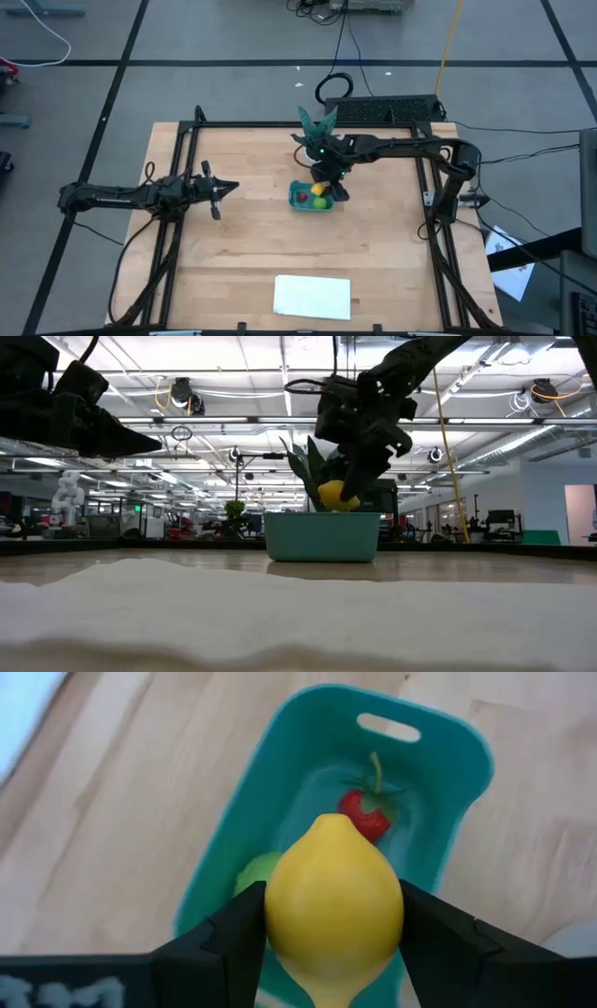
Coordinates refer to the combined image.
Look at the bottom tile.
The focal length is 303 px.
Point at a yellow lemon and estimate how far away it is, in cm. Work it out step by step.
Pixel: (333, 909)
Edge pixels: (280, 857), (384, 966)
Size in the image = √((384 − 280)² + (966 − 857)²) = 151 px
Actual size ≈ 4.2 cm
Distance = focal length × actual size ÷ size in the image = 303 × 4.2 ÷ 151 = 8.4 cm
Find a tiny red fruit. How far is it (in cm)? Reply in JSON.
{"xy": [367, 812], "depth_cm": 16.0}
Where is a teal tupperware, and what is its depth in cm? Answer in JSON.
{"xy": [458, 793], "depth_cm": 14.6}
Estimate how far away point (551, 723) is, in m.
0.189
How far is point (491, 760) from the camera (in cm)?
12.8
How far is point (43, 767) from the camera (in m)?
0.233
